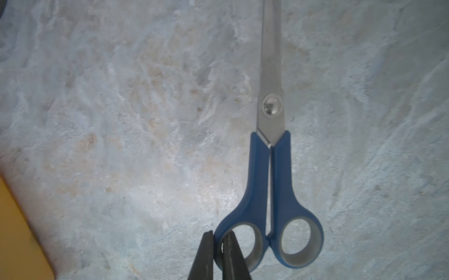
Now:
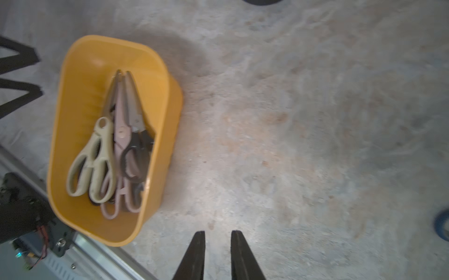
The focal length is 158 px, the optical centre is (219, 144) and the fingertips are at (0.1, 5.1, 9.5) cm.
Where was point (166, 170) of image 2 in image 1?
[36, 242]
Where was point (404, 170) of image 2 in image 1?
[218, 132]
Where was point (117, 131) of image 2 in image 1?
out of view
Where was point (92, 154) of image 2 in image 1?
out of view
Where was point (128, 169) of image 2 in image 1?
out of view
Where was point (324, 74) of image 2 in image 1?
[96, 73]
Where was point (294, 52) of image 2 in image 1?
[55, 65]
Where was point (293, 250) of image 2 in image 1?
[180, 250]
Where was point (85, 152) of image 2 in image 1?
out of view
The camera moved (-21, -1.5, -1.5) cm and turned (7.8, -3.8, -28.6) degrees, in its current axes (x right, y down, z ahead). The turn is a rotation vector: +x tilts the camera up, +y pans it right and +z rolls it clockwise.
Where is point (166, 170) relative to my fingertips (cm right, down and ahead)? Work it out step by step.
In image 1: (36, 242)
Lens distortion: small
Corrected for the turn = (36, 242) rotated by (-7.8, 3.8, 28.6) degrees = (22, 165)
Disparity in x = 22 − 166 = -144 px
Pixels from centre = 22 − 219 = -197 px
Depth = (focal length × move right − pixels from centre × move ahead) ÷ disparity = (158 × (-21) − (-197) × (-1.5)) ÷ (-144) = (-3318 − 295.5) ÷ (-144) = -3613.5 ÷ (-144) = 25.1 cm
Right of the camera ≈ -8.5 cm
Down from the camera ≈ 3.9 cm
From the fingertips = (right, down, depth) − fingertips = (-8.5, 3.9, 25.1) − (0.1, 5.1, 9.5) = (-8.6, -1.2, 15.6) cm
Between the fingers? no
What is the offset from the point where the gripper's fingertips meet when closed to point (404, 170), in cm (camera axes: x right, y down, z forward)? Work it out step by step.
In image 1: (218, 132)
Lens distortion: small
Corrected for the turn = (218, 132) rotated by (-7.8, 3.8, 28.6) degrees = (229, 156)
Disparity in x = 229 − 404 = -175 px
Pixels from centre = 229 − 219 = 10 px
Depth = (focal length × move right − pixels from centre × move ahead) ÷ disparity = (158 × (-21) − 10 × (-1.5)) ÷ (-175) = (-3318 − (-15)) ÷ (-175) = -3303 ÷ (-175) = 18.9 cm
Right of the camera ≈ 22.3 cm
Down from the camera ≈ 3.0 cm
From the fingertips = (right, down, depth) − fingertips = (22.3, 3.0, 18.9) − (0.1, 5.1, 9.5) = (22.2, -2.1, 9.4) cm
Between the fingers? no
